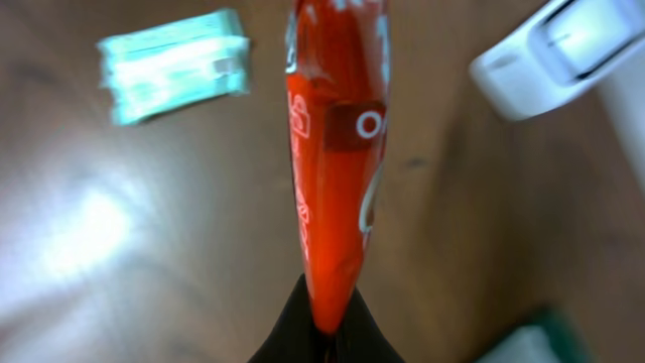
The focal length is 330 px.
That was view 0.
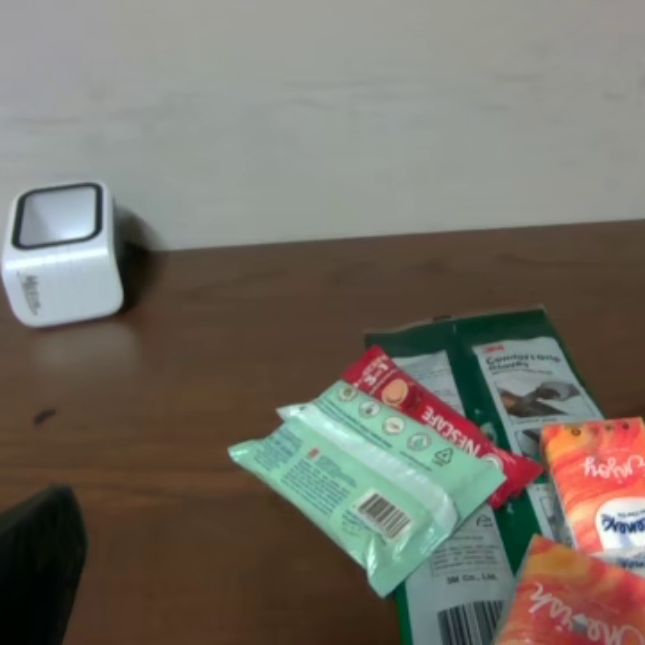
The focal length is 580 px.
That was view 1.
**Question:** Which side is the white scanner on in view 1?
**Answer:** left

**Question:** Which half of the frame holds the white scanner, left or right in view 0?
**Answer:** right

